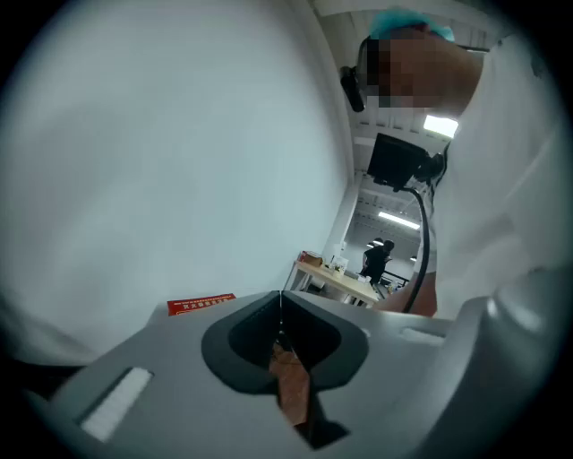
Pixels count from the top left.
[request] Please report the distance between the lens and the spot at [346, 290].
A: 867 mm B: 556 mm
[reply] A
